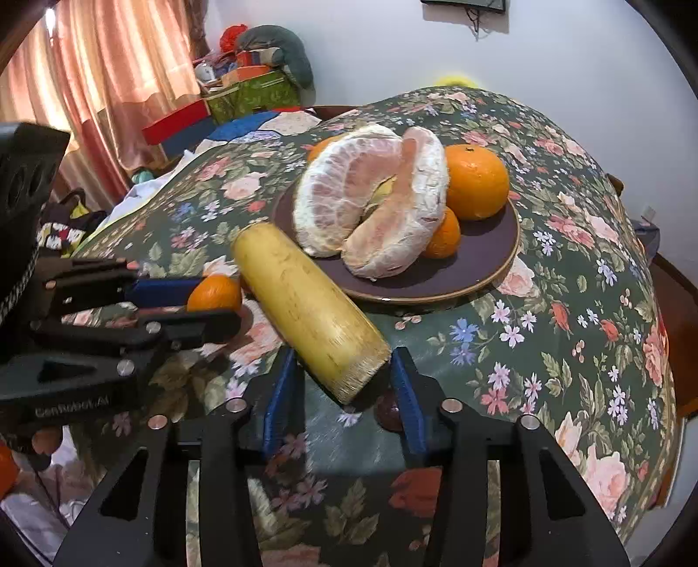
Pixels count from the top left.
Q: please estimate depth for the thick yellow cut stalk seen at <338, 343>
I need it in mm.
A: 103 mm
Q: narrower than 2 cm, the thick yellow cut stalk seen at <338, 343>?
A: No
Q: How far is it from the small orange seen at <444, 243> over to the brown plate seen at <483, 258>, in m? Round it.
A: 0.03 m
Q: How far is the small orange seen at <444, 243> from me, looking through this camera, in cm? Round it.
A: 16 cm
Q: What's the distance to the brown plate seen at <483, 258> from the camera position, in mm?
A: 161 mm
